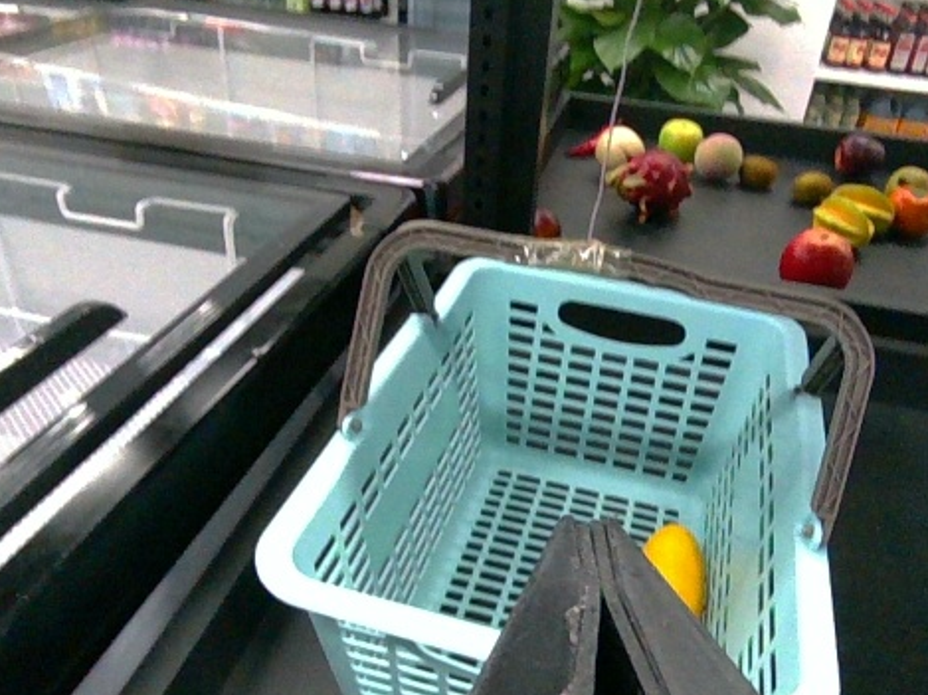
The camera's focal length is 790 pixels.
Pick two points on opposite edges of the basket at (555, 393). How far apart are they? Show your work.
Actual span ≈ 28.7 cm
Opposite edges: (306, 476), (823, 530)
Span in pixels = √((823 − 306)² + (530 − 476)²) = 520 px
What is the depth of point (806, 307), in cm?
41.4
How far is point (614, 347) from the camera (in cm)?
67.0
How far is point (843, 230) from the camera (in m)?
1.211
